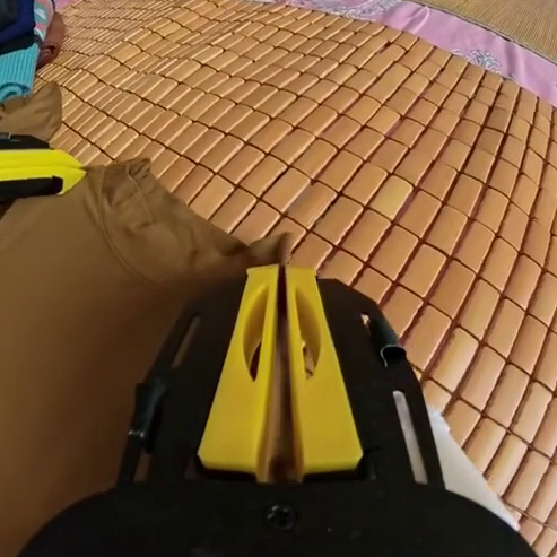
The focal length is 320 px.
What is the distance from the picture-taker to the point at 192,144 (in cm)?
26.5

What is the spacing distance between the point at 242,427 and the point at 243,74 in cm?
34.7

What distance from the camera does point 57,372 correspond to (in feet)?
0.65

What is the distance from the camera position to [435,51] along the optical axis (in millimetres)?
296

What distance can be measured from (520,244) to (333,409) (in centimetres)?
22.1

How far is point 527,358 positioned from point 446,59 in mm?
335

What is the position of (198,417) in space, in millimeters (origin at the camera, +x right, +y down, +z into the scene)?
(-18, 31, 66)

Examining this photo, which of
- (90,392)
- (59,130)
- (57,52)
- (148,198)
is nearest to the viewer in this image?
(90,392)

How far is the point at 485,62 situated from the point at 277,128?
0.29 m

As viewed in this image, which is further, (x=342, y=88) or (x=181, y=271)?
(x=342, y=88)

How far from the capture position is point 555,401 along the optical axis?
0.16m

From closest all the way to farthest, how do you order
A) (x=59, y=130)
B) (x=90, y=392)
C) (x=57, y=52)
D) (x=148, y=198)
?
(x=90, y=392) < (x=148, y=198) < (x=59, y=130) < (x=57, y=52)

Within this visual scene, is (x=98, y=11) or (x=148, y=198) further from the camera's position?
(x=98, y=11)

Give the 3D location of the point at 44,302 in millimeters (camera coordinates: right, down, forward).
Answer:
(-192, 21, 221)

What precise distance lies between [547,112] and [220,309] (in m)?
0.40

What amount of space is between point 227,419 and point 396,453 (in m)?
0.04

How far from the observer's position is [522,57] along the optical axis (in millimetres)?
292

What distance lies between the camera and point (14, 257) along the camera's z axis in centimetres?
24.0

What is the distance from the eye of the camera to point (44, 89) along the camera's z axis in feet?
1.07

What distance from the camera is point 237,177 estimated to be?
244 millimetres

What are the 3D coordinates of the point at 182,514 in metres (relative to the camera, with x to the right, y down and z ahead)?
(-0.016, 0.040, 0.045)

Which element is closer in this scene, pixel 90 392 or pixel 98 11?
pixel 90 392

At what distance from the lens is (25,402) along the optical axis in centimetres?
19.1
